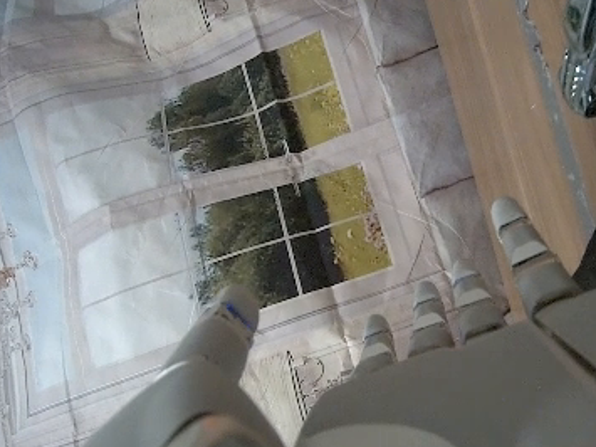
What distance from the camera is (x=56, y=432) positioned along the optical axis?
55.7 centimetres

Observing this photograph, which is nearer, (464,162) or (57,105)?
(464,162)

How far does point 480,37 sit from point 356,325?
321 mm

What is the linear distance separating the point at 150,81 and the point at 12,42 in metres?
0.228

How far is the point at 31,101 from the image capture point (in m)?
0.656

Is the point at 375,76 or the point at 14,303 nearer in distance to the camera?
the point at 375,76

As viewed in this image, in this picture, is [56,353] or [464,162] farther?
[56,353]

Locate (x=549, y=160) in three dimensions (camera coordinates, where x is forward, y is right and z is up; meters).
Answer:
(0.247, 0.183, 0.043)

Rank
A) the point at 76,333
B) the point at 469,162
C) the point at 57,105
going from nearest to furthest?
the point at 469,162, the point at 76,333, the point at 57,105

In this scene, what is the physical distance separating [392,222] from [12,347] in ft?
1.907

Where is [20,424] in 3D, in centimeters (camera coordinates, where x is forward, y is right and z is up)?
(59.5, -38.0, -26.3)

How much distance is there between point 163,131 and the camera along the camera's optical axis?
1.957 feet

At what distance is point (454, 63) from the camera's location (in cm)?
45.6

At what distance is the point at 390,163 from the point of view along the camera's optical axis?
0.518m

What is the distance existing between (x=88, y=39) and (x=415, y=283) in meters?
0.617

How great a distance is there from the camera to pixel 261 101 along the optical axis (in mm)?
589

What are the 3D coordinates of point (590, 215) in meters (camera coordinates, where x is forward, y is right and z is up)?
(0.208, 0.185, 0.006)

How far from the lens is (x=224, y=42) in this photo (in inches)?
24.70

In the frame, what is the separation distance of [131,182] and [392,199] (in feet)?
1.159

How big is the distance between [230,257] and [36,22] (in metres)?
0.501

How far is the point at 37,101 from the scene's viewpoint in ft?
2.138

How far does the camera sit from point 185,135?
1.937 ft

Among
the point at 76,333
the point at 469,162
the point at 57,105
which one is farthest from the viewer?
the point at 57,105
